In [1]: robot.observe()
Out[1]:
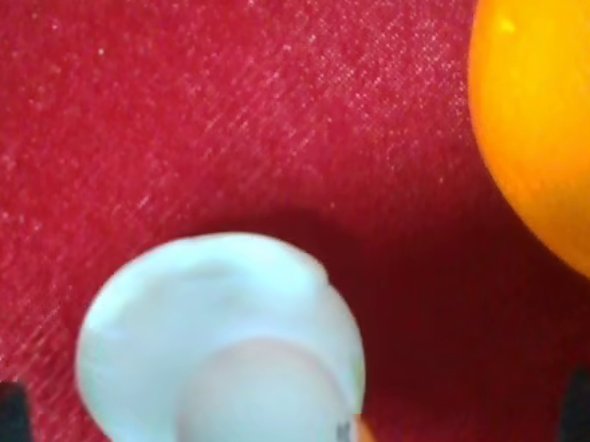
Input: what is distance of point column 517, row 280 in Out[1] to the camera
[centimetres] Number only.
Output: 15.3
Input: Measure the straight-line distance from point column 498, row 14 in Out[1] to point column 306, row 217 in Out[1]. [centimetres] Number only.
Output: 5.2
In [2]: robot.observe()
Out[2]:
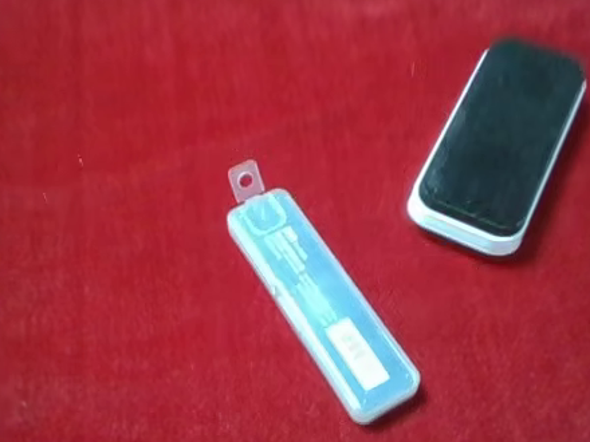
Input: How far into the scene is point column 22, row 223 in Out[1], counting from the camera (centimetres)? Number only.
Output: 14.3
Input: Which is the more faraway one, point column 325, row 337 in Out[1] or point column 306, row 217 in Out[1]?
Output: point column 306, row 217 in Out[1]
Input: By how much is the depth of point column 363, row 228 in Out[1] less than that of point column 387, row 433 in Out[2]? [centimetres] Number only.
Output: 22.2
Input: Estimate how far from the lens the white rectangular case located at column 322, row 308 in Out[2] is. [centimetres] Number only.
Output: 38.8
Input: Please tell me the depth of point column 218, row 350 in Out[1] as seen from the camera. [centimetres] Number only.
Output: 11.7
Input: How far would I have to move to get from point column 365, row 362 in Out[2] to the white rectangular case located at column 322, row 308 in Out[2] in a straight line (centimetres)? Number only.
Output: 3.3
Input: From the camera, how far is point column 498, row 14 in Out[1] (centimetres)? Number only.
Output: 11.2
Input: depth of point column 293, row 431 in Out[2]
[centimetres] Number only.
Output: 37.1
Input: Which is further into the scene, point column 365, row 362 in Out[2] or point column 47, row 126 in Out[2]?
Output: point column 47, row 126 in Out[2]
